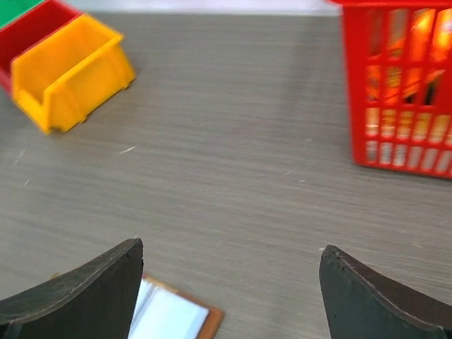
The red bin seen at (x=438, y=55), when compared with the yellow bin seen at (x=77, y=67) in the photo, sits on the right.
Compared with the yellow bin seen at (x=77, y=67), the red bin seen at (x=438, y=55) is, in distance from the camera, closer.
